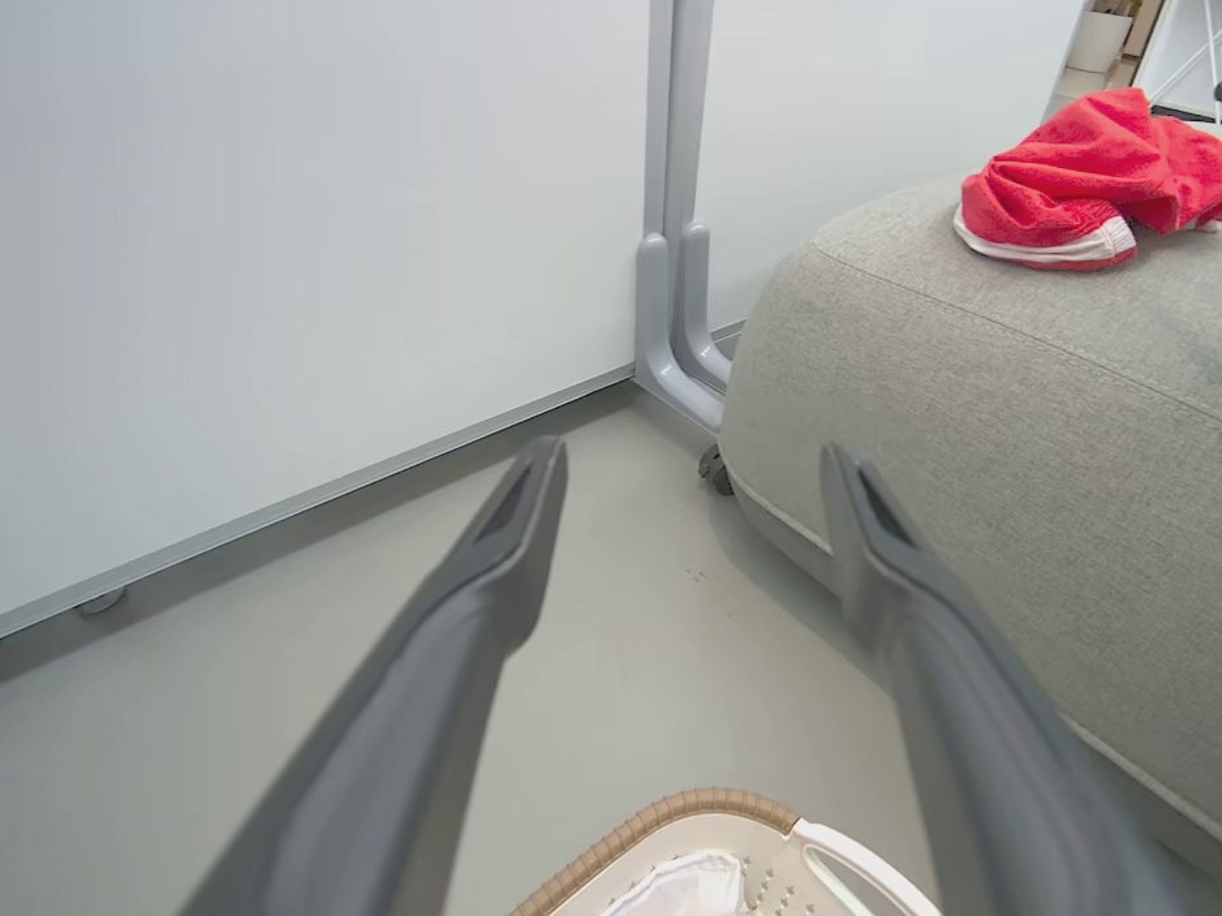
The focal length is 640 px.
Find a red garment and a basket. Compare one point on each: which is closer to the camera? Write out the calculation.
Red garment: at (1080, 173), depth ~ 38.0 cm
Basket: at (675, 805), depth ~ 31.4 cm
Comparison: 31.4 < 38.0
Closer to the camera: basket
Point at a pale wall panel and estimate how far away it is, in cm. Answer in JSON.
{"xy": [166, 237], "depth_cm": 40.6}
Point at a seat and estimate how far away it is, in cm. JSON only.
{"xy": [1145, 434], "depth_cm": 32.9}
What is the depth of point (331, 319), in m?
0.508
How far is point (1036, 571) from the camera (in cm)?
37.6
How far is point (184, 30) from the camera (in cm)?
36.3
